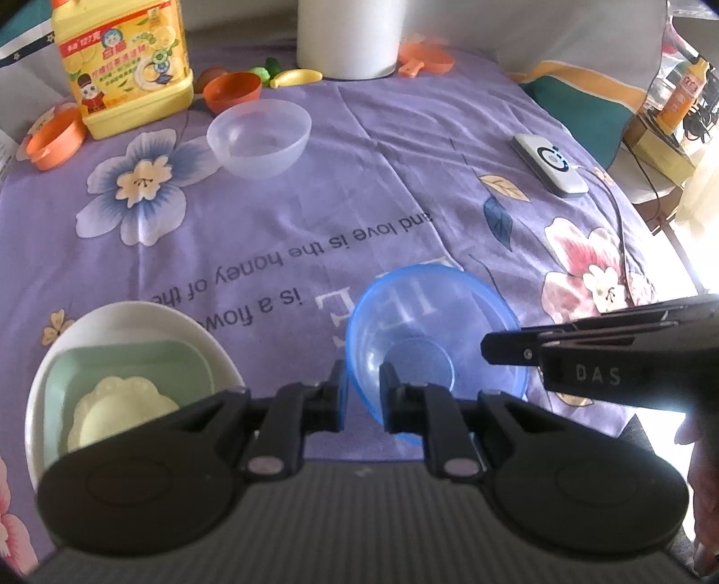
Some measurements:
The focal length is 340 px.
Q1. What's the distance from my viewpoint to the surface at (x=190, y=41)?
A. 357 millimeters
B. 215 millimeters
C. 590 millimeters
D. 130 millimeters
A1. A. 357 millimeters

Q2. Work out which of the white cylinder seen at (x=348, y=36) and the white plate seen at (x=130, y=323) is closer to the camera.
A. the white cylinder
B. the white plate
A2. B. the white plate

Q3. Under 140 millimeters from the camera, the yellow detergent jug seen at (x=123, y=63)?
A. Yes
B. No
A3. B. No

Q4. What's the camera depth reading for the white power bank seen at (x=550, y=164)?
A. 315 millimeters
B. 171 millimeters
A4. A. 315 millimeters

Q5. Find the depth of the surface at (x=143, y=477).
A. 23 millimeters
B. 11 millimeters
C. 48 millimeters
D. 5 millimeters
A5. C. 48 millimeters

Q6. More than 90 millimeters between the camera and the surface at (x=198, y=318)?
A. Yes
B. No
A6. A. Yes

